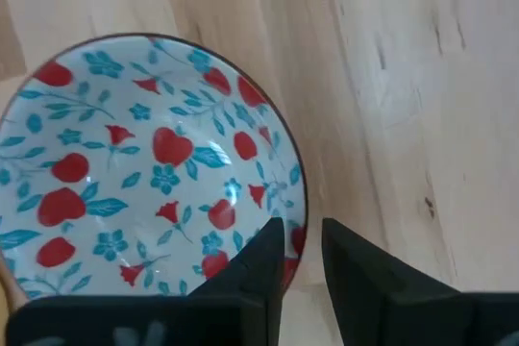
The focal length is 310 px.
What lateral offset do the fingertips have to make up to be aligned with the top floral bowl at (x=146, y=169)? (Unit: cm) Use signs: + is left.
+7
